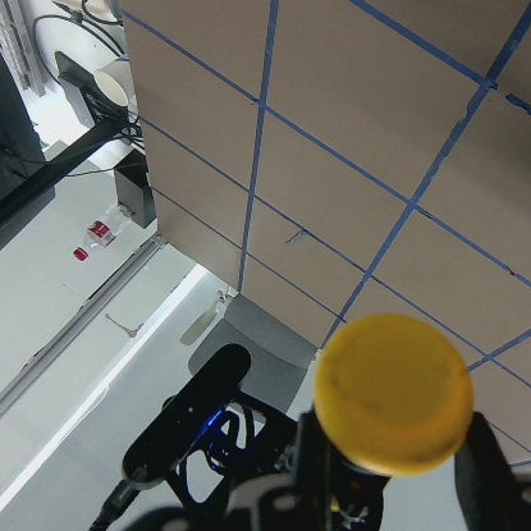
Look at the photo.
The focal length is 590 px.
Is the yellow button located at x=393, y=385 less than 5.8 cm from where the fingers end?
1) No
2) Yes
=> 2) Yes
